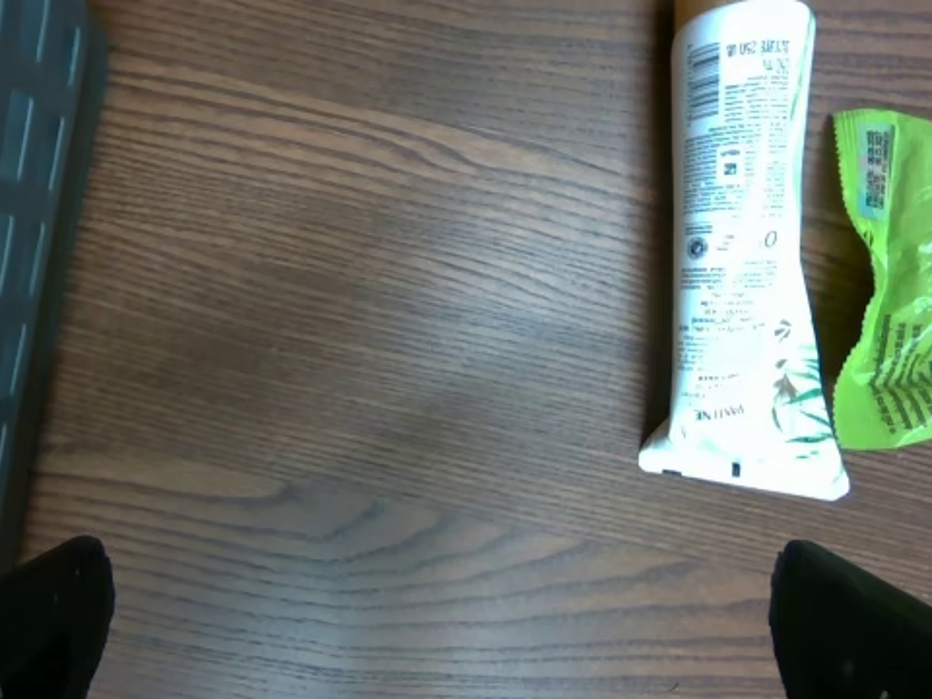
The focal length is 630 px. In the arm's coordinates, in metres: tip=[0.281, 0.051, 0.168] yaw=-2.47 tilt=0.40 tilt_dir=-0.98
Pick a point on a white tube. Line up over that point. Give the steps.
White tube: pixel (744, 435)
Spot straight below the gripper: (418, 407)
Offset right in the picture ≈ 0.124 m
Offset up in the picture ≈ -0.005 m
Picture right, in the arm's axes = (cos(yaw), sin(yaw)) = (cos(-2.47), sin(-2.47)) = (-0.783, -0.622)
Picture up, in the arm's axes = (-sin(yaw), cos(yaw)) = (0.622, -0.783)
Move = offset right × picture right + offset up × picture up = 0.124 × (-0.783, -0.622) + (-0.005) × (0.622, -0.783) = (-0.100, -0.073) m
Target = tip + move = (0.281, 0.051) + (-0.100, -0.073) = (0.181, -0.022) m
Length of the move = √((-0.100)² + (-0.073)²) = 0.124 m
Lined up before the move (within 0.02 m)? 0.124 ≥ 0.02, so no
